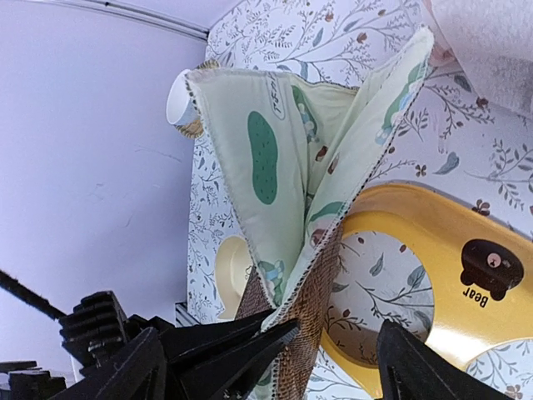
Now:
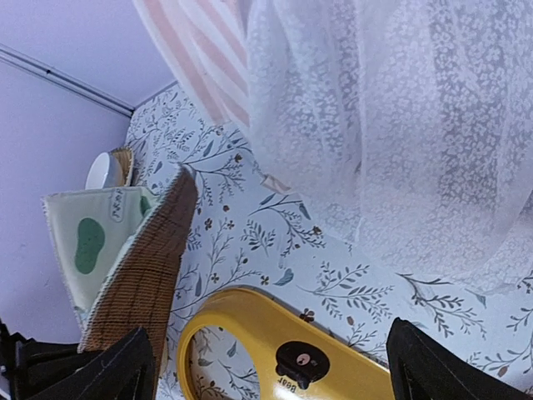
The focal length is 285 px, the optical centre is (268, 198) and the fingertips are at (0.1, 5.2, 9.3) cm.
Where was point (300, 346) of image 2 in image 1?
[485, 244]
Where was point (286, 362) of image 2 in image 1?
[474, 266]
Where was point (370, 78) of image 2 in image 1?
out of view
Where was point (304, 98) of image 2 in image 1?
out of view
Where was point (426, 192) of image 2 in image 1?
out of view
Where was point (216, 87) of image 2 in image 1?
out of view
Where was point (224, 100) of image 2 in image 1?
out of view
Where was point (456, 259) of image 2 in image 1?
out of view
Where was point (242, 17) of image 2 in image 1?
out of view
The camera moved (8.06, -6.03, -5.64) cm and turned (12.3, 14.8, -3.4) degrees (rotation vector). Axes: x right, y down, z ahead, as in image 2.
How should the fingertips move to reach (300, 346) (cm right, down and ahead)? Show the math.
In image 1: (485, 244)
Lens distortion: too large to triangulate
Depth by eye ~ 24.6 cm
Right of the camera ~ 3.1 cm
Down from the camera ~ 14.1 cm
From the fingertips = (right, down, depth) - fingertips = (3.1, 14.1, 24.6) - (0.1, 5.2, 9.3) = (3.0, 8.9, 15.3) cm
Between the fingers? no
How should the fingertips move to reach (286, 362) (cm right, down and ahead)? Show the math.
In image 1: (474, 266)
Lens distortion: too large to triangulate
Depth by eye ~ 23.3 cm
Right of the camera ~ 1.7 cm
Down from the camera ~ 15.2 cm
From the fingertips = (right, down, depth) - fingertips = (1.7, 15.2, 23.3) - (0.1, 5.2, 9.3) = (1.6, 10.0, 14.0) cm
Between the fingers? no
